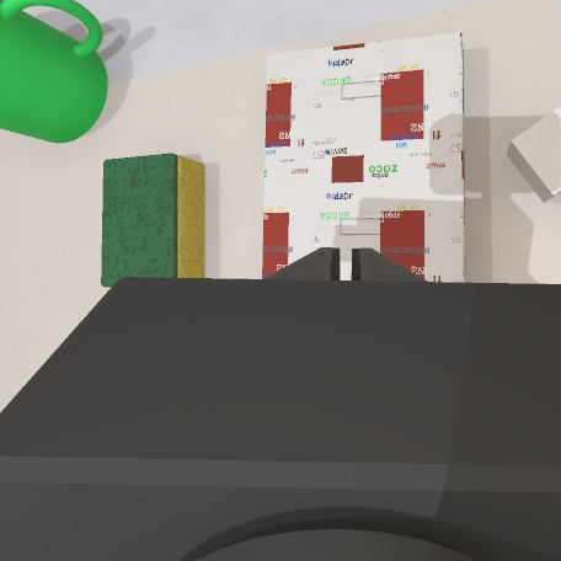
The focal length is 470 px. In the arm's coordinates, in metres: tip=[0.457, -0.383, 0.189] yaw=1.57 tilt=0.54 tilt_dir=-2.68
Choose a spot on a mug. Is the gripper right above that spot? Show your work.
Mug: pixel (48, 70)
Going straight down, the gripper lands at: (407, 258)
Offset right in the picture ≈ -0.257 m
Offset up in the picture ≈ 0.132 m
Picture right, in the arm's axes = (cos(yaw), sin(yaw)) = (cos(1.57), sin(1.57)) = (0.001, 1.000)
Picture up, in the arm's axes = (-sin(yaw), cos(yaw)) = (-1.000, 0.001)
Move = offset right * picture right + offset up * picture up = -0.257 * (0.001, 1.000) + 0.132 * (-1.000, 0.001) = (-0.132, -0.257) m
Goal = tip + move = (0.457, -0.383) + (-0.132, -0.257) = (0.325, -0.640) m
Length of the move = sqrt((-0.132)^2 + (-0.257)^2) = 0.289 m
Lined up (within 0.02 m)? 0.289 >= 0.02, so no
